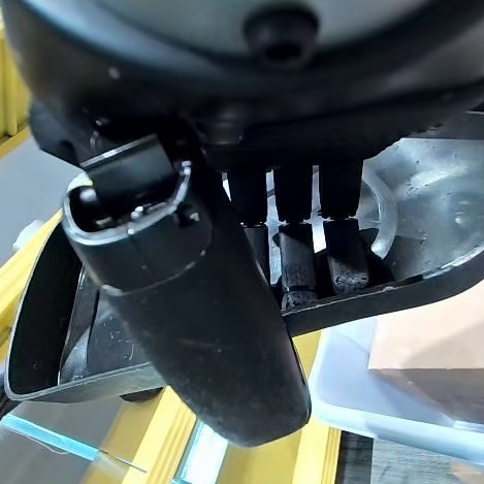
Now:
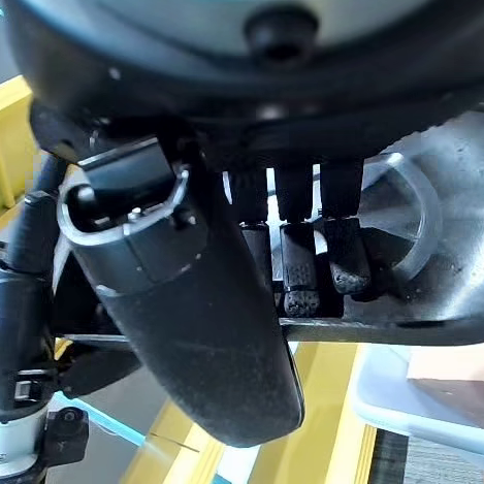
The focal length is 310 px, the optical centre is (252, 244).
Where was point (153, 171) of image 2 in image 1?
on the gripper
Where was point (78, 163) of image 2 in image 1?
on the gripper
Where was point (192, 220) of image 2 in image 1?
moved
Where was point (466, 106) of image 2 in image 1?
on the gripper
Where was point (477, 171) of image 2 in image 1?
hidden
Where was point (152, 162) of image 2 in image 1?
on the gripper
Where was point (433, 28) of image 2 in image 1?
on the gripper
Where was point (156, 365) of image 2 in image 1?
on the gripper
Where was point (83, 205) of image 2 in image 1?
on the gripper
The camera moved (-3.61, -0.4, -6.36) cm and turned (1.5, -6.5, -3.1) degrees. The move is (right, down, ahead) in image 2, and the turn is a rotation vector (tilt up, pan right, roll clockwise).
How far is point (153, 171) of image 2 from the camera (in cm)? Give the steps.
Same point in image 1: it moves with the camera, so can't triangulate
Depth ≈ 6.2 cm
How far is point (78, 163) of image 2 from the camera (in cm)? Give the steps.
Same point in image 1: it moves with the camera, so can't triangulate
Depth ≈ 6.5 cm
